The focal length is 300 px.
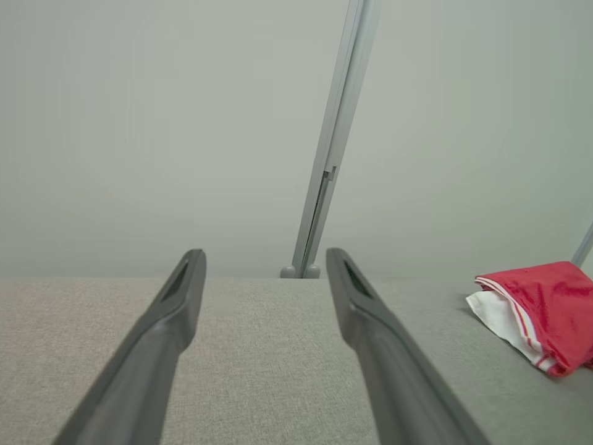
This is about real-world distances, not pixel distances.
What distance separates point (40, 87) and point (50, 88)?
15 millimetres

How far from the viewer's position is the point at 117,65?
485mm

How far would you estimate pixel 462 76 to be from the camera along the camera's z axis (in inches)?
28.19

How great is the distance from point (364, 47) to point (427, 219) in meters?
0.470

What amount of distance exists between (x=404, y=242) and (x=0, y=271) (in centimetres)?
93.8

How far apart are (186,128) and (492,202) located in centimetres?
83.5

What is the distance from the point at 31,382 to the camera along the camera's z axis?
0.218 m

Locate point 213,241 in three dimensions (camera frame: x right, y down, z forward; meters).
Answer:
(-0.187, 0.044, 0.675)

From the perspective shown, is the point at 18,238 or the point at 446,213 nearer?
the point at 18,238

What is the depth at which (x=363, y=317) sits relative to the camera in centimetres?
7.7

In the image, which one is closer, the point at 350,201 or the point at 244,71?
the point at 244,71

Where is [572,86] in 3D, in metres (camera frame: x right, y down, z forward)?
(0.718, -0.353, 0.804)

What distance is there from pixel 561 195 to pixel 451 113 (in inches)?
19.87

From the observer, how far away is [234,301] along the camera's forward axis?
374 mm

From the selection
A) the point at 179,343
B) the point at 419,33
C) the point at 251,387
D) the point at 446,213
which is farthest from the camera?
the point at 446,213

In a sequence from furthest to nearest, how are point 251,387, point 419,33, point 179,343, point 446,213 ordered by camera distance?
point 446,213, point 419,33, point 251,387, point 179,343

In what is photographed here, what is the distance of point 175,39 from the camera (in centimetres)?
50.1

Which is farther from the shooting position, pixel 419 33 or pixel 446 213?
pixel 446 213

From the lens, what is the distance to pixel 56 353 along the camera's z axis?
248 mm

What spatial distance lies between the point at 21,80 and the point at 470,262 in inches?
45.60

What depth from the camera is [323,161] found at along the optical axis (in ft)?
2.276

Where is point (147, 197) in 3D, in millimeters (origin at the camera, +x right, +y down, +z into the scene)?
(-299, -49, 592)

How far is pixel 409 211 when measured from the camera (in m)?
0.827
